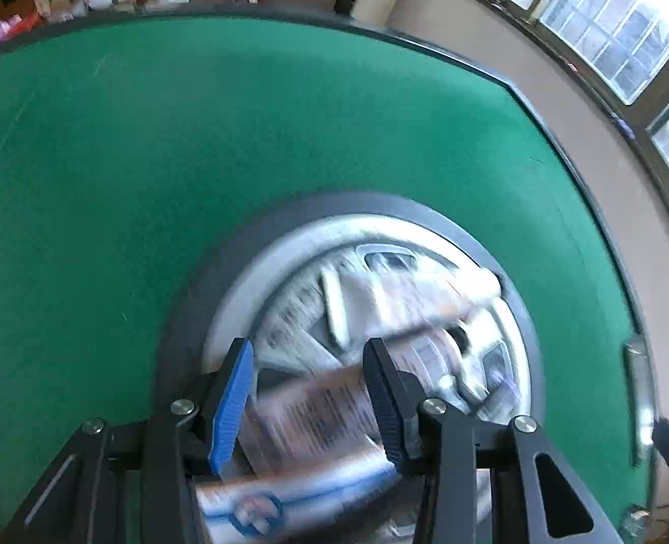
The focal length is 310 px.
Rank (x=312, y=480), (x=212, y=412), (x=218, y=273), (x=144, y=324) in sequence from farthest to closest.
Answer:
(x=218, y=273) → (x=144, y=324) → (x=312, y=480) → (x=212, y=412)

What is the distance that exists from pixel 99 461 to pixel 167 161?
15.6 cm

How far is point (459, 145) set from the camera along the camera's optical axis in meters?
0.257

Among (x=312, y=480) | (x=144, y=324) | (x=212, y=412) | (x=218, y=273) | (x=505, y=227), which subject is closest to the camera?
(x=212, y=412)

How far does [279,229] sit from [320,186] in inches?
1.60

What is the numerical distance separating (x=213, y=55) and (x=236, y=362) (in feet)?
0.845

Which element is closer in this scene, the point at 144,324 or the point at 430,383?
the point at 144,324

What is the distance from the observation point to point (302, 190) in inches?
6.79

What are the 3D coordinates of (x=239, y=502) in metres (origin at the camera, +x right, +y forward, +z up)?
(-0.029, 0.079, -0.077)

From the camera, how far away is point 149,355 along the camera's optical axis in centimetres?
11.1

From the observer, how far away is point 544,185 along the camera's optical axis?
11.72 inches

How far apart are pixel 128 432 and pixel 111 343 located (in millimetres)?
62

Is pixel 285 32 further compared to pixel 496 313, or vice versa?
pixel 285 32

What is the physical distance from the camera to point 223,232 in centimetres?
14.6

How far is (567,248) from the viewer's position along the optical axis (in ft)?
0.850

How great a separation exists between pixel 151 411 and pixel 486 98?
490 mm

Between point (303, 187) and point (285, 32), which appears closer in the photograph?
point (303, 187)

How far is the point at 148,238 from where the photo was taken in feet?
0.430

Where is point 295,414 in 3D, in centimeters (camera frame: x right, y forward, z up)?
(-1.4, 10.6, -5.2)

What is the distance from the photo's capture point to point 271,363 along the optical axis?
0.126 metres

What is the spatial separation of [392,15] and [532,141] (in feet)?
5.340

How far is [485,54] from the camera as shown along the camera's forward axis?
1.029 m

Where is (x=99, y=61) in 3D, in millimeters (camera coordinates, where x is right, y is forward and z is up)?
(-206, 171, 189)
